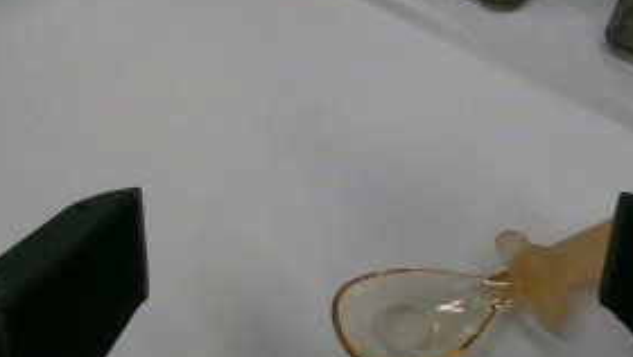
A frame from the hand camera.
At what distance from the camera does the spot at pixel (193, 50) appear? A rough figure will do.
Its depth is about 22 cm.
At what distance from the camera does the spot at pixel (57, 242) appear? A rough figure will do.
Its depth is about 7 cm.
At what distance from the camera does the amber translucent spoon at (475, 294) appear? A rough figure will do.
Its depth is about 13 cm.
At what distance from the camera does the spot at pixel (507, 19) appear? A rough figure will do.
Its depth is about 20 cm.
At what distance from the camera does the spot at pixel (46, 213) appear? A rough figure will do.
Its depth is about 17 cm.
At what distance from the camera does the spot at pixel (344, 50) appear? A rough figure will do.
Its depth is about 20 cm.
